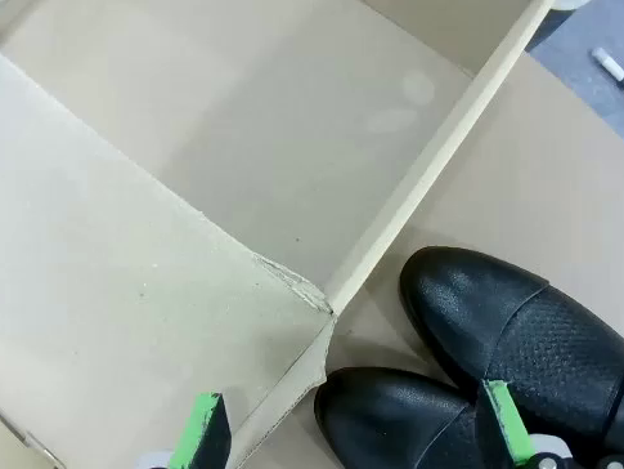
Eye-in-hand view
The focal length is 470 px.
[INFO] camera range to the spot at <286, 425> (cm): 25.7
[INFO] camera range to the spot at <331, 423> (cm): 23.5
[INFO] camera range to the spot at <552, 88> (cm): 32.5
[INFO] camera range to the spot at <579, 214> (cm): 30.3
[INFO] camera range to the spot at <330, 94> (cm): 30.0
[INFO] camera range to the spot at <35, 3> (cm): 29.6
